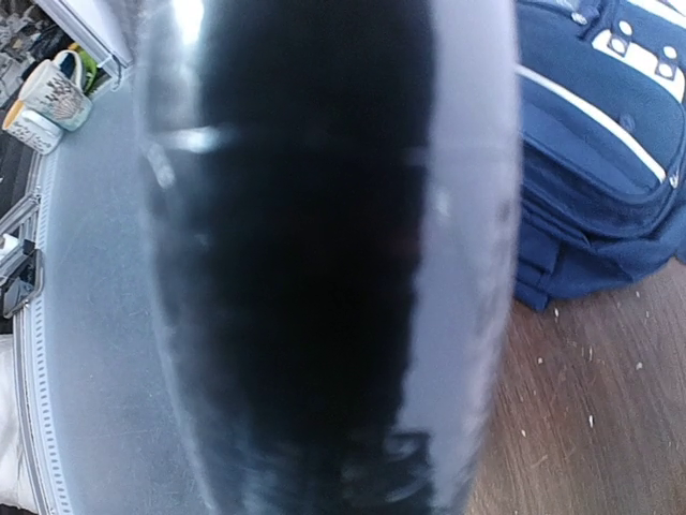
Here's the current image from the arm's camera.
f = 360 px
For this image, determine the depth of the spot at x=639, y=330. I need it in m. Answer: Maybe 0.254 metres.
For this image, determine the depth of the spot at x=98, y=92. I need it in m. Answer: Maybe 0.571 metres.
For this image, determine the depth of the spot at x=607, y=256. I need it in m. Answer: Maybe 0.231 metres.
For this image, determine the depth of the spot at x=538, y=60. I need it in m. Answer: Maybe 0.255 metres.
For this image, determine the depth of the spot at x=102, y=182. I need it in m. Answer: Maybe 0.470 metres.
